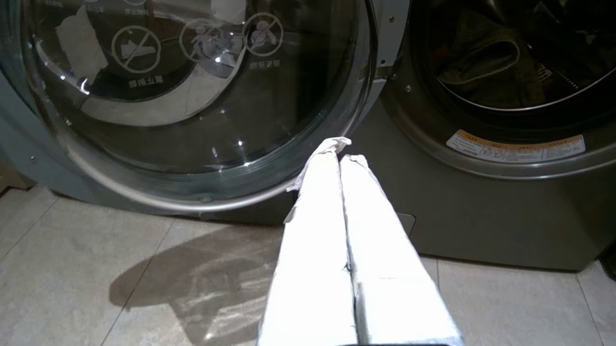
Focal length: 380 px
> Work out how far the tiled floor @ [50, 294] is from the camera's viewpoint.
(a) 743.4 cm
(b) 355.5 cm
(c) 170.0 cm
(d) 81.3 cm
(d)
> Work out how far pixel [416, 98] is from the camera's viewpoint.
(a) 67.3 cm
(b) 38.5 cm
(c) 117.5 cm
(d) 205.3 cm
(a)
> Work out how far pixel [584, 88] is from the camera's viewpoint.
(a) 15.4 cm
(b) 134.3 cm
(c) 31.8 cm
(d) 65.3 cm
(d)
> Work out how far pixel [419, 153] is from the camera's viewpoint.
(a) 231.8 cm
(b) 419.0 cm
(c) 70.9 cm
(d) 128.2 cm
(c)
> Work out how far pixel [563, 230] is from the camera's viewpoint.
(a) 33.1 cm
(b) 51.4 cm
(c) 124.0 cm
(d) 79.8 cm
(d)
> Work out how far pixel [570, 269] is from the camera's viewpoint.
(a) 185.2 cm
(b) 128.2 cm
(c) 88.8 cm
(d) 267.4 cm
(c)
